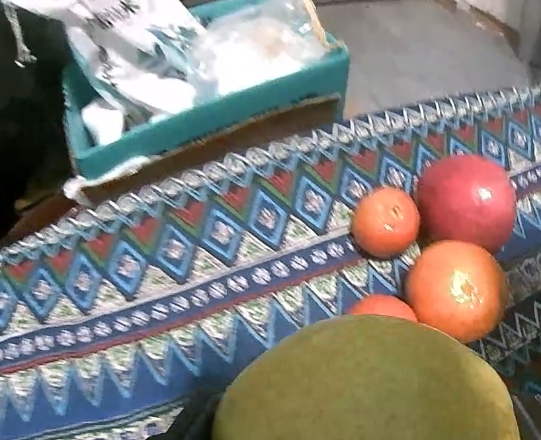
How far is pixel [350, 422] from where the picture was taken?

7.6 cm

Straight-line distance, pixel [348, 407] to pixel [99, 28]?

48.1 cm

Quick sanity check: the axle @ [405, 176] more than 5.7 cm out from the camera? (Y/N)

axle not found

